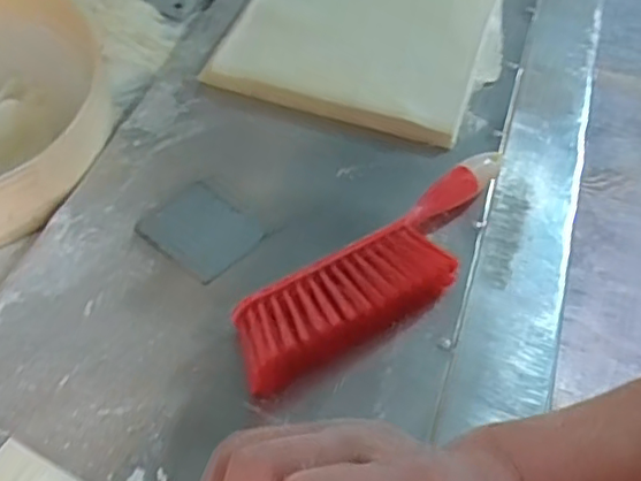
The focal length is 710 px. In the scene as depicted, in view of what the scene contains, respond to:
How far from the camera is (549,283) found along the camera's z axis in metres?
0.65

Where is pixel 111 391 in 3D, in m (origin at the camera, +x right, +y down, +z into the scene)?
(-0.150, 0.108, 0.510)

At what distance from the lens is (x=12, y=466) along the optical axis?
474mm

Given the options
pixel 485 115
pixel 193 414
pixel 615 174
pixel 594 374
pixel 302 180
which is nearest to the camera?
pixel 193 414

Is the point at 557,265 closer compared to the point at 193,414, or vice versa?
the point at 193,414

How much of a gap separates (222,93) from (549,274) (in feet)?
1.17

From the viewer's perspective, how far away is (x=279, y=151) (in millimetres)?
666

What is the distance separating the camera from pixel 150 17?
0.80 metres

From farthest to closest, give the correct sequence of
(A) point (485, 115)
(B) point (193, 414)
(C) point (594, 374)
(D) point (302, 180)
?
1. (C) point (594, 374)
2. (A) point (485, 115)
3. (D) point (302, 180)
4. (B) point (193, 414)

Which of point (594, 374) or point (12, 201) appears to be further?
point (594, 374)

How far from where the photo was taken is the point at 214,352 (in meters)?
0.54

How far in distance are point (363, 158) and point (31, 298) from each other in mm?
318

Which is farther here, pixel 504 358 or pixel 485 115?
pixel 485 115

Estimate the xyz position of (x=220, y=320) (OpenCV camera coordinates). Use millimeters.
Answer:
(-79, 63, 562)

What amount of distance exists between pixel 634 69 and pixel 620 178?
0.59 m

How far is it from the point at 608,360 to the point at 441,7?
1136 mm

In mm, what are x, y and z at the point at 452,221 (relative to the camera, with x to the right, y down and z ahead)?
(118, -17, 633)

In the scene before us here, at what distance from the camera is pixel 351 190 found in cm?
65.4

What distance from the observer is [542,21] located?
885 millimetres

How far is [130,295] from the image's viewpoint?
56.2 centimetres

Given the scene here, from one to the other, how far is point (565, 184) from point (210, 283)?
382 millimetres

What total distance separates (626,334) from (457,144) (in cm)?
121.0

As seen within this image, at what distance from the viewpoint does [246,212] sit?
2.052 feet
